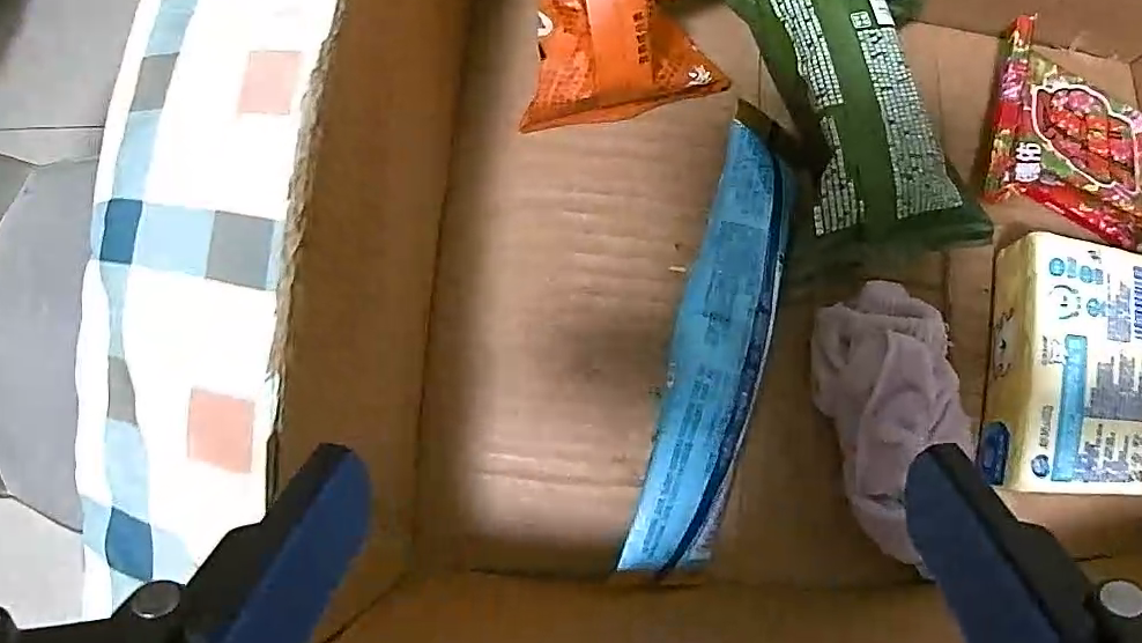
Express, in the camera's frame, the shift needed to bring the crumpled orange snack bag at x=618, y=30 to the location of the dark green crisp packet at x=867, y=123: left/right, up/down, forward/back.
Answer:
right: 8.5 centimetres, down: 2.8 centimetres, forward: 0.9 centimetres
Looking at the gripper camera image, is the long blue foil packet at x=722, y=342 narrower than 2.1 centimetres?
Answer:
no
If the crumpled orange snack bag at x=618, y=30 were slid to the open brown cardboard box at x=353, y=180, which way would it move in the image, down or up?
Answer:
down
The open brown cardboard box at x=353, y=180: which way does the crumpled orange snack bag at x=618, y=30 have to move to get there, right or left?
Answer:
left
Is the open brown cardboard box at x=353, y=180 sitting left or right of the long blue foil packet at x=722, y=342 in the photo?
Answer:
left
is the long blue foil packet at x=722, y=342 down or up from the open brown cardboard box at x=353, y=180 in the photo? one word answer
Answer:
down
